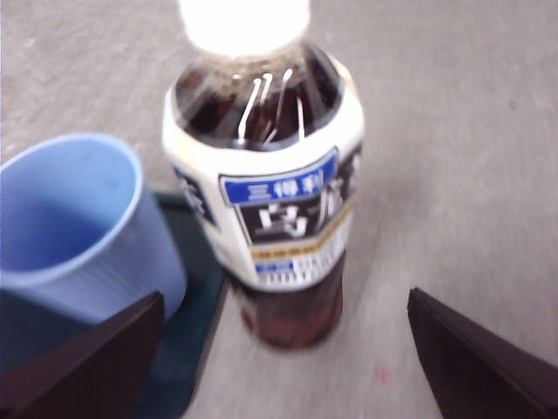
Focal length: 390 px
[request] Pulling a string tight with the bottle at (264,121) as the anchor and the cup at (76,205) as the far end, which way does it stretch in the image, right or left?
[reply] Left
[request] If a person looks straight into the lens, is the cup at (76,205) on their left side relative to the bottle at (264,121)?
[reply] No
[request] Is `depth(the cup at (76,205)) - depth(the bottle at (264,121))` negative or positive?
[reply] Positive
